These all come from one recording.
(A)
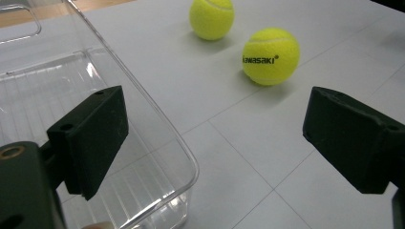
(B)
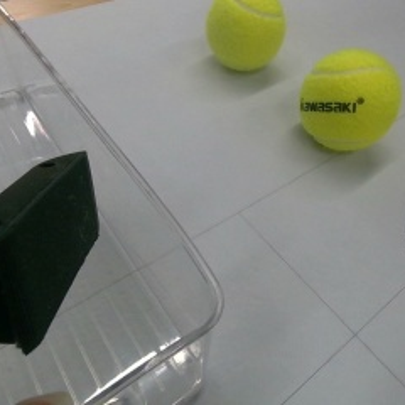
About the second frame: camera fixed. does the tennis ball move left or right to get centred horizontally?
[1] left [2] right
1
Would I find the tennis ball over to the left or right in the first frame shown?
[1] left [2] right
2
